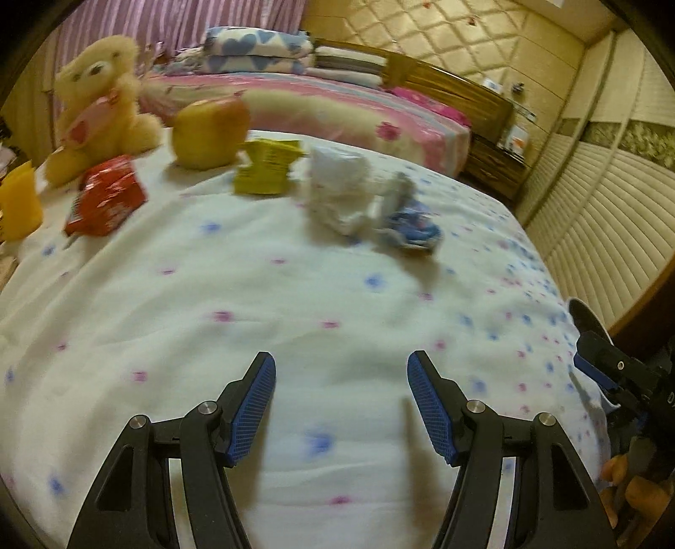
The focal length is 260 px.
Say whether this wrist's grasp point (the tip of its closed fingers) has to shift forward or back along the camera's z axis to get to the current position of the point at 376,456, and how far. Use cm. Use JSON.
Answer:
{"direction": "back", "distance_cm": 2.6}

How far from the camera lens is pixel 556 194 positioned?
3.966ft

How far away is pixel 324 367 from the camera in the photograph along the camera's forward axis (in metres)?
0.129

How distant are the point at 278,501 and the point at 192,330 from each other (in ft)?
0.312

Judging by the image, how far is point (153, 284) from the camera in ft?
0.427

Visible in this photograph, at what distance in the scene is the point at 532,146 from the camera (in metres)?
1.693

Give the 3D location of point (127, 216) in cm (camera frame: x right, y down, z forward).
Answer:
(-18.1, -6.3, 15.9)

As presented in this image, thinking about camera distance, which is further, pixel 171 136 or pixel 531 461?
pixel 171 136

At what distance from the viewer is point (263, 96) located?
65.4 cm

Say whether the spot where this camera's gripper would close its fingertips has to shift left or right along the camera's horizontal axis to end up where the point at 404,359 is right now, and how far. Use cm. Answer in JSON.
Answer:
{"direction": "right", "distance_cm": 3.7}

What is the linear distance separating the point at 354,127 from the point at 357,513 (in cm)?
72.0

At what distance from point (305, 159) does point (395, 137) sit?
0.399 m

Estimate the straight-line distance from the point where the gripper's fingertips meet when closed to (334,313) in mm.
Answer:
31

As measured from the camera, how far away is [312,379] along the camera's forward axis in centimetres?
12.4

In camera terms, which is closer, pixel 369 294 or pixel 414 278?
pixel 369 294

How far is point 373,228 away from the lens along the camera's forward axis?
22.1cm

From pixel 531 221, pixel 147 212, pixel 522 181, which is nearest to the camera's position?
pixel 147 212

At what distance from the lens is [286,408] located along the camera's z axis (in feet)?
0.363

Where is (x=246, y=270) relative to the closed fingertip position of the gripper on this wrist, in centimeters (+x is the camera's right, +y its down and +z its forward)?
(-6.0, -4.8, 2.7)

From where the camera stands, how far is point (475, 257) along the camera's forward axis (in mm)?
238

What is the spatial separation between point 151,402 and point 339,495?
0.314 ft

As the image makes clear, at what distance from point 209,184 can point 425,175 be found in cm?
29.4

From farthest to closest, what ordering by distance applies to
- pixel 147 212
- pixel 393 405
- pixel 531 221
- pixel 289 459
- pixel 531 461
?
pixel 531 221 → pixel 147 212 → pixel 393 405 → pixel 289 459 → pixel 531 461

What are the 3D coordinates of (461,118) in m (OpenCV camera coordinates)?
(0.936, -1.339, 1.549)

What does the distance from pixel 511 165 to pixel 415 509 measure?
96.93 inches

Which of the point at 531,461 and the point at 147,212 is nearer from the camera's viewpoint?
the point at 531,461

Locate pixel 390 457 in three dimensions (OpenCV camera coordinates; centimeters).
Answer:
(2.3, 8.0, 10.5)
